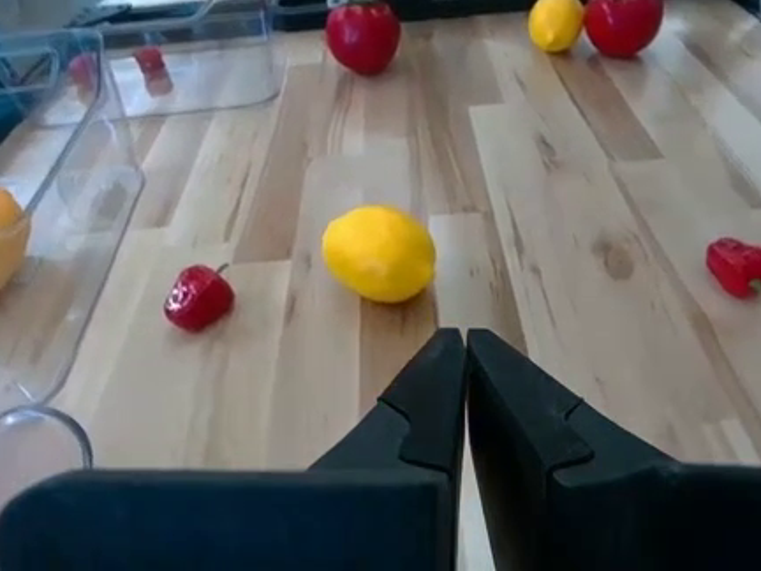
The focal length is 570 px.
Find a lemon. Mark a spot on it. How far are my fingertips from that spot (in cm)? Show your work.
Where the fingertips would meet: at (469, 358), depth ≈ 11.0 cm
Lemon: at (379, 254), depth ≈ 30.1 cm
Forward = object depth − fingertip depth = 30.1 − 11.0 = 19.1 cm
Right of the fingertips ≈ -2.9 cm
Down from the fingertips ≈ -2.1 cm
Distance = √(forward² + right² + down²) = √(19.1² + (-2.9)² + (-2.1)²) = 19.4 cm
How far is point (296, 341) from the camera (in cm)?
30.6
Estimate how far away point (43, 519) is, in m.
0.035
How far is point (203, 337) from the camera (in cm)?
31.3
